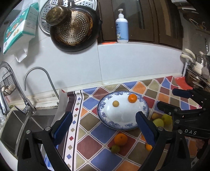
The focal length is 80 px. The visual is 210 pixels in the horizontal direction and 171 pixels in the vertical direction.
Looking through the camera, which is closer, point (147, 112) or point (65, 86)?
point (147, 112)

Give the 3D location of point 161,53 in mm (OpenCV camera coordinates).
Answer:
(348, -220, 364)

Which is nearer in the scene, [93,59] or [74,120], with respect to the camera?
[74,120]

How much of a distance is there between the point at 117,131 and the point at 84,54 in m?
0.346

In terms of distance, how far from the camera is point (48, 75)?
0.894 feet

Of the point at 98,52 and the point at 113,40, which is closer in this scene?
the point at 98,52

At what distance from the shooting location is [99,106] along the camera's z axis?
343 millimetres

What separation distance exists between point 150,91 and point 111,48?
0.311m

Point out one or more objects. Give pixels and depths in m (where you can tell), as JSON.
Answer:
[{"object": "pump bottle", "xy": [122, 28], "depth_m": 0.293}, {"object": "chequered cloth", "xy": [105, 160]}, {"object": "sink", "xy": [19, 125]}, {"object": "dark pan", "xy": [74, 28], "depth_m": 0.232}, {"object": "plate", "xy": [122, 118], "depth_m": 0.291}, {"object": "tap", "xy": [49, 78], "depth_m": 0.280}]

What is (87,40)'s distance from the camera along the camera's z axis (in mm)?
277

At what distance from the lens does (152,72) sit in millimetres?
436

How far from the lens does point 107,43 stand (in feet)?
1.147

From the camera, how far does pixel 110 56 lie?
1.180ft

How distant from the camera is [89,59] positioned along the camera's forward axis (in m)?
0.357

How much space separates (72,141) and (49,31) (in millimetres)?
471

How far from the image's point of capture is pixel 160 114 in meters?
0.270

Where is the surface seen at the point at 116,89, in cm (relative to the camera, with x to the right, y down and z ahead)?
(6.8, -0.2, 42.2)

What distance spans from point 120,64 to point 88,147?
386 mm
